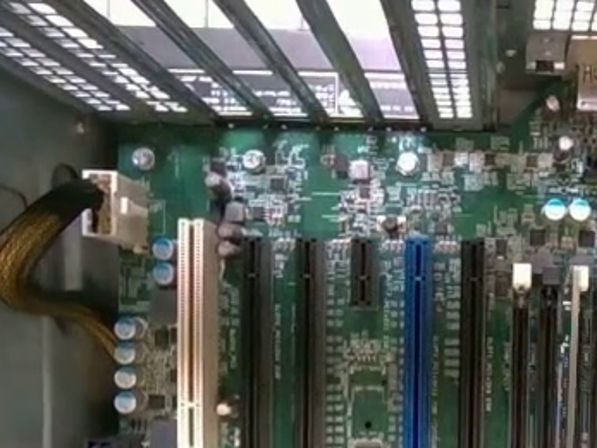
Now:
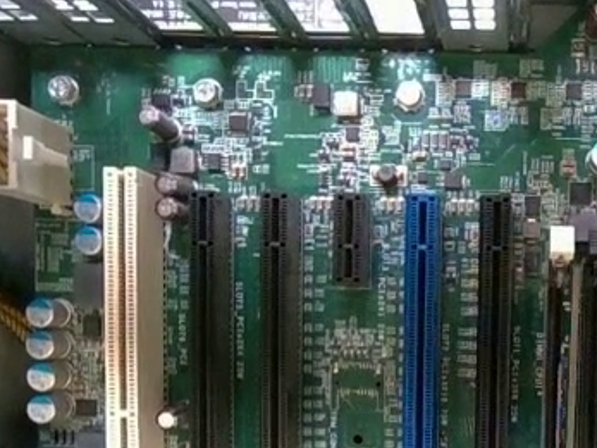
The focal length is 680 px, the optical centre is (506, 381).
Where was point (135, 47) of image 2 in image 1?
[198, 126]
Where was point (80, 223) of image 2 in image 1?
[155, 259]
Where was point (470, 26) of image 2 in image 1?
[453, 112]
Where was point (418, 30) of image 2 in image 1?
[414, 114]
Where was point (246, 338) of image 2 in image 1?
[282, 347]
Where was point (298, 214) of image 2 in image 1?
[323, 253]
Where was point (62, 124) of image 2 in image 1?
[142, 184]
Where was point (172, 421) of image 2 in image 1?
[227, 410]
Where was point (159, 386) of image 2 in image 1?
[215, 385]
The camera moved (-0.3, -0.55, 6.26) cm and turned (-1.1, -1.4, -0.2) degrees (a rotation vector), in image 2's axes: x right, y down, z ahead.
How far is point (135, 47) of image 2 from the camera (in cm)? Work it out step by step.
In image 1: (198, 126)
Lens distortion: small
Without the rotation = (198, 126) rotated by (1.1, 1.4, 0.2) degrees = (217, 113)
Shift in x = 217 - 135 = 82 px
Pixels from centre = 217 - 506 = -289 px
Depth = (focal length * move right - pixels from centre * move ahead) / shift = (680 * (-0.3) - (-289) * 6.26) / 82 = (-204 - (-1809.14)) / 82 = 1605.14 / 82 = 19.6 cm
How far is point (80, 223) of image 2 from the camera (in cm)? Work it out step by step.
In image 1: (155, 259)
Lens distortion: too large to triangulate
Depth ≈ 19.6 cm
